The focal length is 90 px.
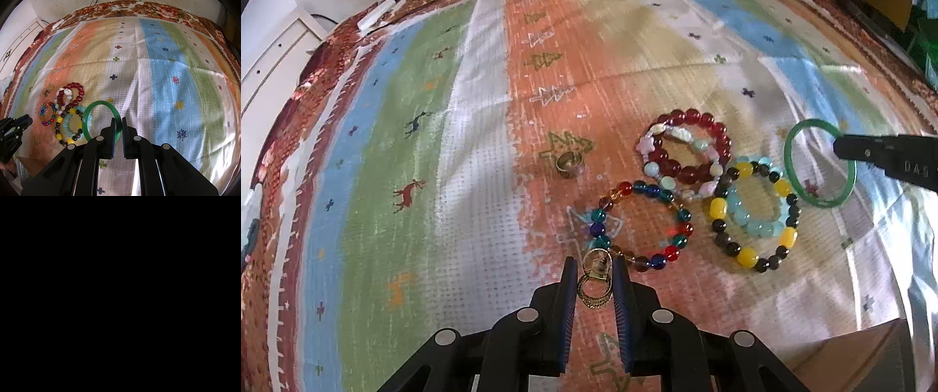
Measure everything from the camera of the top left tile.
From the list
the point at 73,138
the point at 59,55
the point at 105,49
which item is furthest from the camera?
the point at 59,55

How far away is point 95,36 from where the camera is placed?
30.2 cm

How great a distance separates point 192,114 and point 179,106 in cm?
3.6

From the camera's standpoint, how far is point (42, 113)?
18.0cm

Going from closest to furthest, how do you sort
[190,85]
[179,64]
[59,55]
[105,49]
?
1. [190,85]
2. [179,64]
3. [105,49]
4. [59,55]

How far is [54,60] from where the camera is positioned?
0.27 metres

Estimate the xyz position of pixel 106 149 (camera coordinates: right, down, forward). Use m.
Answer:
(-0.010, 0.039, 0.063)

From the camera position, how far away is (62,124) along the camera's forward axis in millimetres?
165

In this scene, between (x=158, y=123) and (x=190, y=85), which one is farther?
(x=190, y=85)

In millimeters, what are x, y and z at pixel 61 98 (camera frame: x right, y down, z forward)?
(-142, -2, 191)

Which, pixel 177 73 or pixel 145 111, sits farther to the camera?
pixel 177 73

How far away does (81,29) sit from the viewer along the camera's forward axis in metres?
0.37

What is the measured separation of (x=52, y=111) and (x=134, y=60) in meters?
0.24

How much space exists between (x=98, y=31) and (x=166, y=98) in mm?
379

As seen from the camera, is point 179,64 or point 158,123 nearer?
point 158,123

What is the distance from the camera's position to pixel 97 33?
0.31 m

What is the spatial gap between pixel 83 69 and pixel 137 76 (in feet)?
0.45

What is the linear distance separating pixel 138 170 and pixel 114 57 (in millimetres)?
252

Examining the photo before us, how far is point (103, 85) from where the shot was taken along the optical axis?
0.19m

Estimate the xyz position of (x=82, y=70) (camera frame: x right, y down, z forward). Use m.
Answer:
(-0.099, -0.073, 0.221)

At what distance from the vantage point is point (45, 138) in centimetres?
15.1

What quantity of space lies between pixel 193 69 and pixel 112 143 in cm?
27.3

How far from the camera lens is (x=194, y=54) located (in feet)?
0.72
